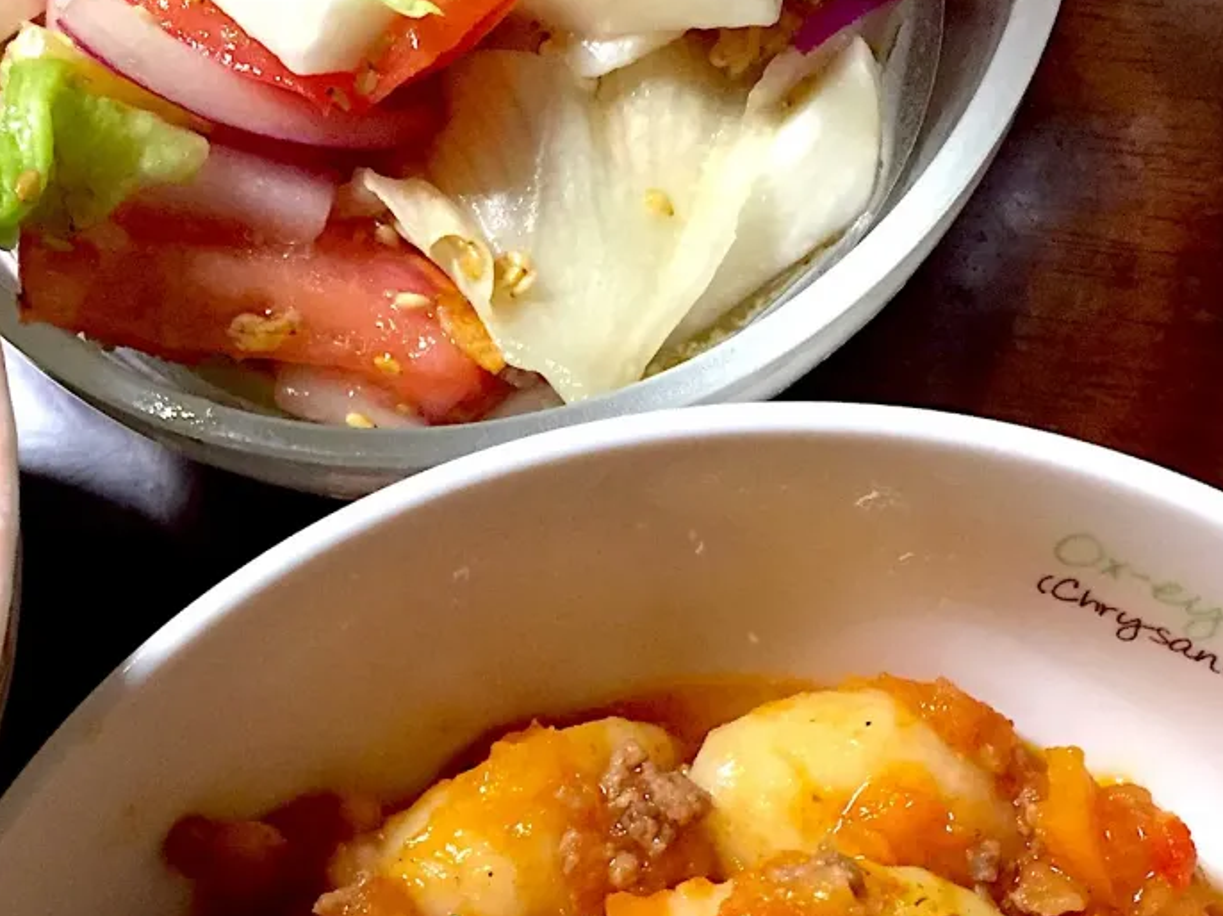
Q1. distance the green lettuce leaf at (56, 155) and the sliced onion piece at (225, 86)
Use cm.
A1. Around 2.0 centimetres.

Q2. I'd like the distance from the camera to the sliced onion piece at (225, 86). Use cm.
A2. It's about 29.6 centimetres away.

